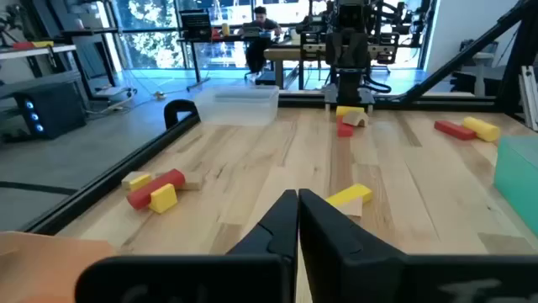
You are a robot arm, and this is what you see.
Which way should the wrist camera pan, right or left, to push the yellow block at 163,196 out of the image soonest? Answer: right
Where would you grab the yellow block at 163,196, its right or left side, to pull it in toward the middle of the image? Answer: right
